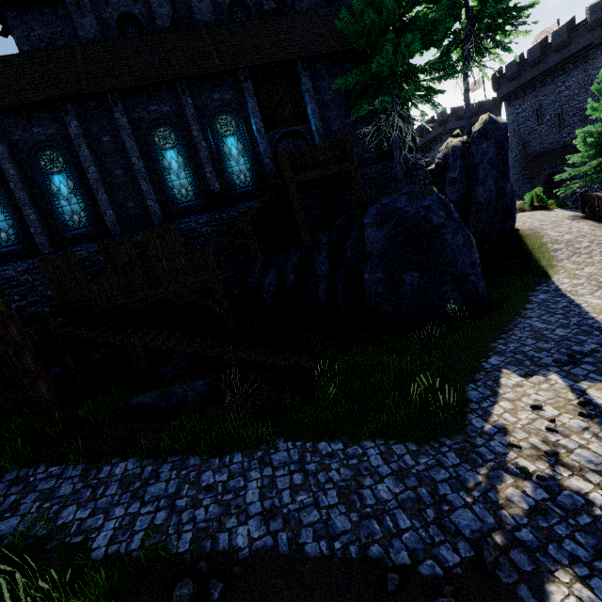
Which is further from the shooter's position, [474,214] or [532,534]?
[474,214]

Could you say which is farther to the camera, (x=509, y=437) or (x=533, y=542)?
(x=509, y=437)

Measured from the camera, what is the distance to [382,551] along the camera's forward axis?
495 cm

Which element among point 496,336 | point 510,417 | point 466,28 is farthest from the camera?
point 466,28

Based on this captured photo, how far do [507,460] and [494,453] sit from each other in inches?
10.5

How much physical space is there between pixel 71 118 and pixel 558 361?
67.0 ft

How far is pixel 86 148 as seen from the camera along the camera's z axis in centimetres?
1334

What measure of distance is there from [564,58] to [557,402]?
39193 millimetres

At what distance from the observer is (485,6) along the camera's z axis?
1369 cm

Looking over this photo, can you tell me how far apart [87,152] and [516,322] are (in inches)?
771

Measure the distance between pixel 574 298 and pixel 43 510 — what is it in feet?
60.4

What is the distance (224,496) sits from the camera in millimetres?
6328

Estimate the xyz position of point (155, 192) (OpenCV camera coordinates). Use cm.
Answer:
(-705, -527, 1460)

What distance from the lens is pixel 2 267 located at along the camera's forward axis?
13328 millimetres

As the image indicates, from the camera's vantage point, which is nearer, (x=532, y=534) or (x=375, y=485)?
(x=532, y=534)

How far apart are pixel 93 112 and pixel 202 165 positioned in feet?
16.7

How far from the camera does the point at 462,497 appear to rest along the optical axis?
5.68 meters

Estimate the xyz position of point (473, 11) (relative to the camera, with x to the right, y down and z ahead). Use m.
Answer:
(8.24, -13.81, 14.38)

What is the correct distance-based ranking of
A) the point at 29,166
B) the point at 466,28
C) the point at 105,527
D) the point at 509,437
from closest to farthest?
the point at 105,527
the point at 509,437
the point at 29,166
the point at 466,28

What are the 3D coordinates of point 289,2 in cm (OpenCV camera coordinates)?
(-69, -1746, 1759)

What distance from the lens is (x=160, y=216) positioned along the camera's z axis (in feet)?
47.2

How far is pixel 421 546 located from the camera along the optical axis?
16.3 ft

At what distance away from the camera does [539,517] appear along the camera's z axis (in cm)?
501
